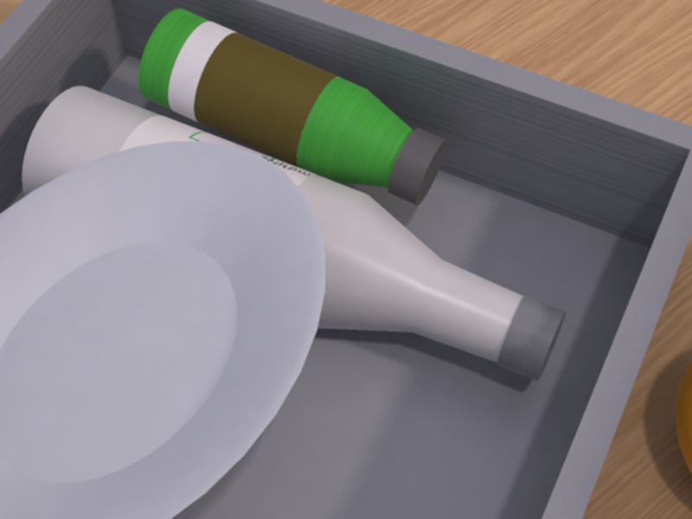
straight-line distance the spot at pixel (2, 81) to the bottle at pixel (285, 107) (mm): 125
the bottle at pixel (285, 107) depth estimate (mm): 454
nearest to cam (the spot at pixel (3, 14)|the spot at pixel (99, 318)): spot at pixel (99, 318)
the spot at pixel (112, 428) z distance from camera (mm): 382
